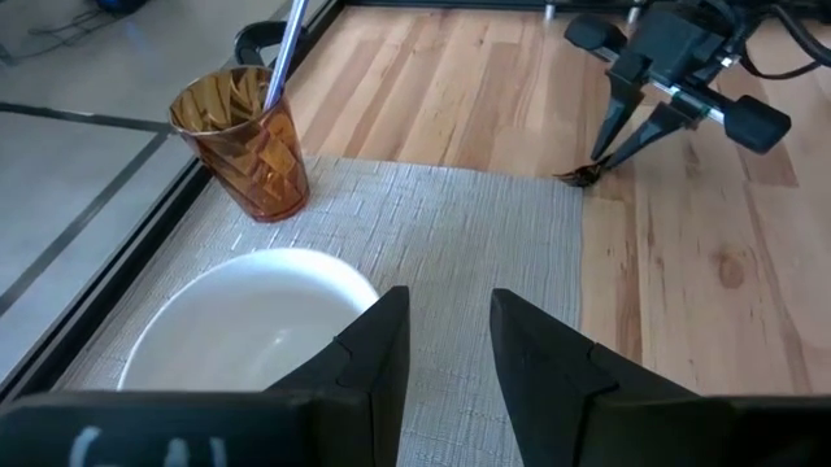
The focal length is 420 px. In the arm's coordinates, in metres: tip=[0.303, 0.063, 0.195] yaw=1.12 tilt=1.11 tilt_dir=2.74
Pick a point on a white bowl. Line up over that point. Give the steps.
White bowl: pixel (261, 311)
Spot straight below the gripper: below the picture
Error right in the picture ~ -0.134 m
Error up in the picture ~ 0.103 m
Picture right, in the arm's axes = (cos(yaw), sin(yaw)) = (cos(1.12), sin(1.12)) = (0.436, 0.900)
Picture up, in the arm's axes = (-sin(yaw), cos(yaw)) = (-0.900, 0.436)
Move = error right * picture right + error up * picture up = -0.134 * (0.436, 0.900) + 0.103 * (-0.900, 0.436) = (-0.151, -0.076) m
Target = tip + move = (0.303, 0.063) + (-0.151, -0.076) = (0.152, -0.013) m
Distance to move = sqrt((-0.151)**2 + (-0.076)**2) = 0.169 m
Lined up to begin with (within 0.02 m)? 0.169 >= 0.02, so no
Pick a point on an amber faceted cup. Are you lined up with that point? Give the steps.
Amber faceted cup: pixel (243, 142)
Spot straight below the gripper: below the picture
Error right in the picture ~ -0.149 m
Error up in the picture ~ 0.205 m
Picture right, in the arm's axes = (cos(yaw), sin(yaw)) = (cos(1.12), sin(1.12)) = (0.436, 0.900)
Picture up, in the arm's axes = (-sin(yaw), cos(yaw)) = (-0.900, 0.436)
Move = error right * picture right + error up * picture up = -0.149 * (0.436, 0.900) + 0.205 * (-0.900, 0.436) = (-0.249, -0.045) m
Target = tip + move = (0.303, 0.063) + (-0.249, -0.045) = (0.054, 0.018) m
Distance to move = sqrt((-0.249)**2 + (-0.045)**2) = 0.253 m
Lined up (within 0.02 m)? 0.253 >= 0.02, so no
